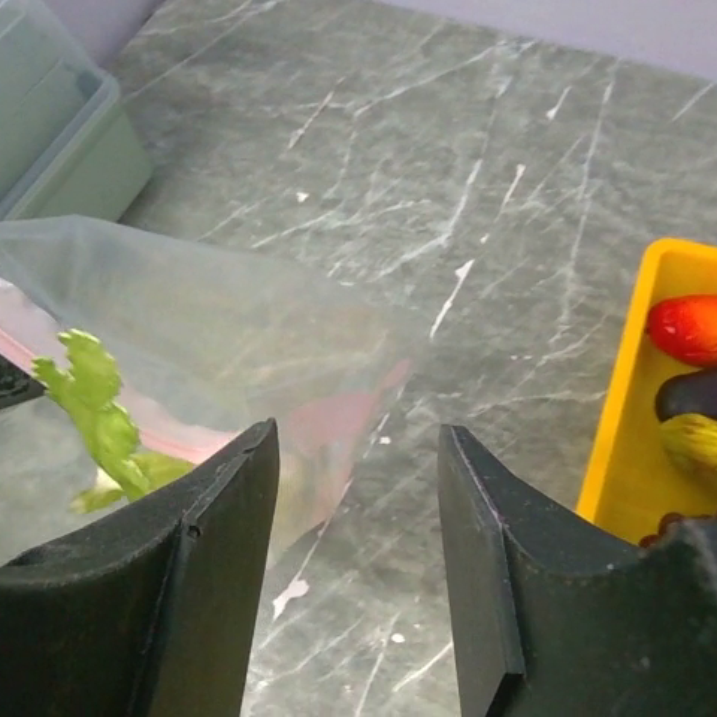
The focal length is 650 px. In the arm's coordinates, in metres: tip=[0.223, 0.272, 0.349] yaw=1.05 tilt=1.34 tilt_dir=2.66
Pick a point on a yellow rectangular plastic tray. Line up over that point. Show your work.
Yellow rectangular plastic tray: at (638, 489)
Where the gripper would land: (463, 600)
Error right in the picture ≈ 0.127 m
Error up in the picture ≈ 0.073 m
Picture right, in the arm's axes = (cos(yaw), sin(yaw)) = (cos(1.05), sin(1.05)) = (0.498, 0.867)
Picture up, in the arm's axes = (-sin(yaw), cos(yaw)) = (-0.867, 0.498)
Move = error right × picture right + error up × picture up = 0.127 × (0.498, 0.867) + 0.073 × (-0.867, 0.498) = (0.000, 0.146) m
Goal = tip + move = (0.223, 0.272) + (0.000, 0.146) = (0.223, 0.418) m
Length of the move = √(0.000² + 0.146²) = 0.146 m
Lined up to begin with (within 0.02 m)? 0.146 ≥ 0.02, so no
